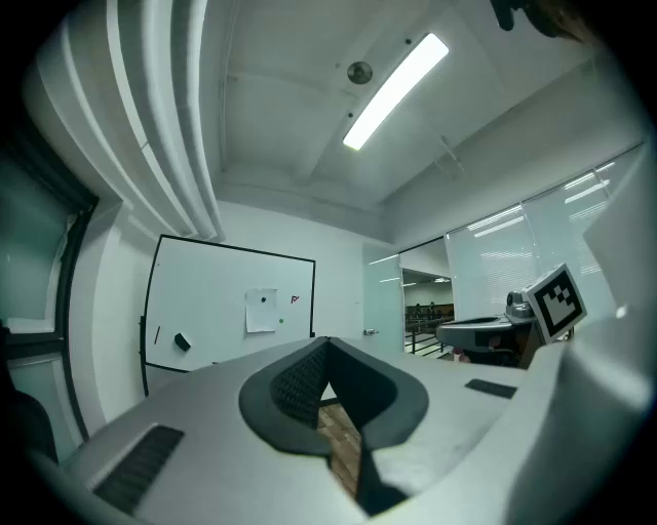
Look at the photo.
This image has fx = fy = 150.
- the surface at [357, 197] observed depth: 293 centimetres.
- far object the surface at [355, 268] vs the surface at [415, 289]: The surface at [415, 289].
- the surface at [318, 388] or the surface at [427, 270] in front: The surface at [318, 388].
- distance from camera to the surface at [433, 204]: 220 centimetres.
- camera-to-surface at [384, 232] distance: 307 centimetres.
